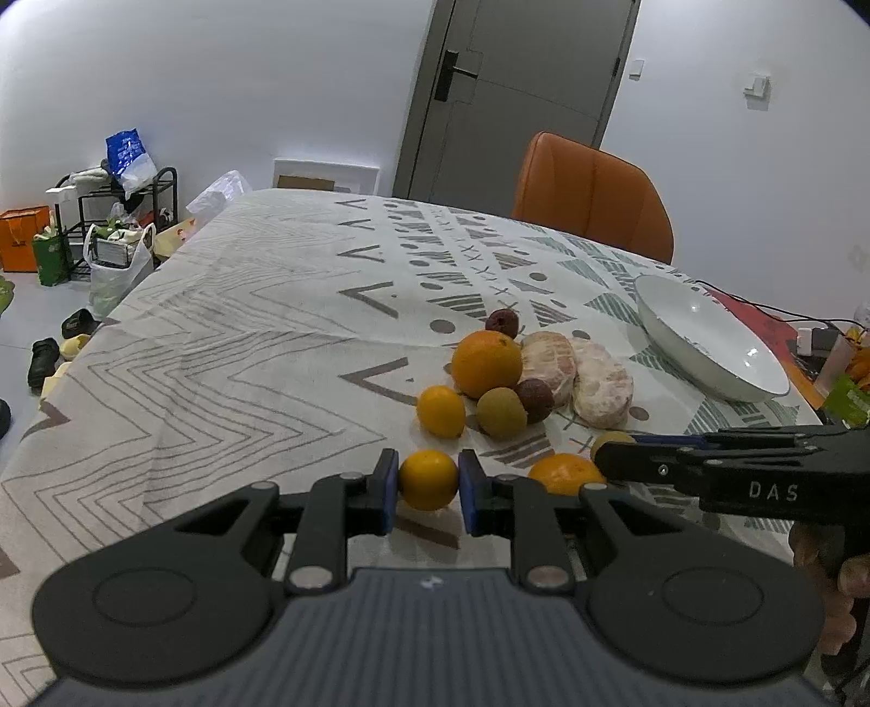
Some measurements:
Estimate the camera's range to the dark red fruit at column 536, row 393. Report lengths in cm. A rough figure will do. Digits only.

22

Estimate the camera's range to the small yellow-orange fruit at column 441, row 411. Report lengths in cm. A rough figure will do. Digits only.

20

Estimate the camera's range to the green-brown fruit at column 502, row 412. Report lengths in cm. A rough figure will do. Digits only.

20

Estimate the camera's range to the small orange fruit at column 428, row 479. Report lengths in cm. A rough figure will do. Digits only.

13

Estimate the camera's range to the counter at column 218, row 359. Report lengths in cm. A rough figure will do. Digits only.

21

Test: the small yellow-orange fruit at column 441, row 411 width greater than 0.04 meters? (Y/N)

N

